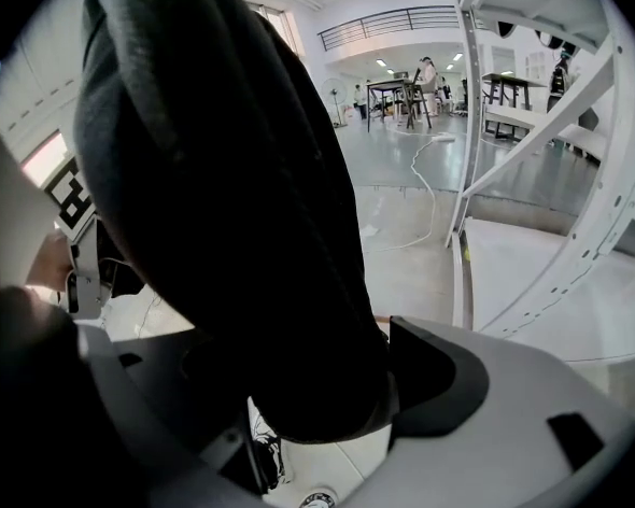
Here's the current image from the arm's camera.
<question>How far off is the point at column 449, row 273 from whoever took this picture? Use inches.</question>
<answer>23.2</answer>
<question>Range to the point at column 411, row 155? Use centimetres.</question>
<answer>94.3</answer>
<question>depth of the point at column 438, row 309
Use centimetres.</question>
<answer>52.2</answer>
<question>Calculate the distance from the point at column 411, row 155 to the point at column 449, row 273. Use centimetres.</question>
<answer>89.8</answer>
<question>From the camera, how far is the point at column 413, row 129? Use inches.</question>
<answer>61.1</answer>
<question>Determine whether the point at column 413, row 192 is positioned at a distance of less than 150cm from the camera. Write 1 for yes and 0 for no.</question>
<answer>1</answer>
